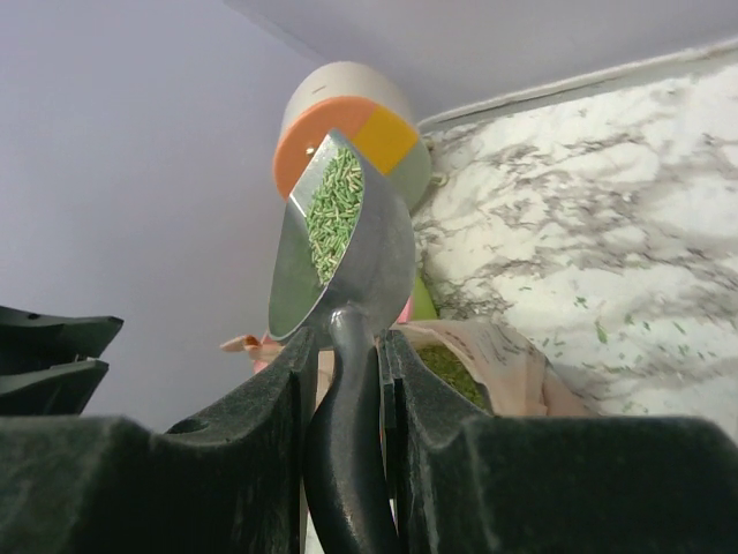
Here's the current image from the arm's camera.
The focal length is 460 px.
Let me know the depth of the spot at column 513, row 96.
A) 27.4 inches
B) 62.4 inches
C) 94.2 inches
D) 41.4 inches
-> A
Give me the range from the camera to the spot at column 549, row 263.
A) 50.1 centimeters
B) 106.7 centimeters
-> A
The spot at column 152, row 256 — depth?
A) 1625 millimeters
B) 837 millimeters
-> B
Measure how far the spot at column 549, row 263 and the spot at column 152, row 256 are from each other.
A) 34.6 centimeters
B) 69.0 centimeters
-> B
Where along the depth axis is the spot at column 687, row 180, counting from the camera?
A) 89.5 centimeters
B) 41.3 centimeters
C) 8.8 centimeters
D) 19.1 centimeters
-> B
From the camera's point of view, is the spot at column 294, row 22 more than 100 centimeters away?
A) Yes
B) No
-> B
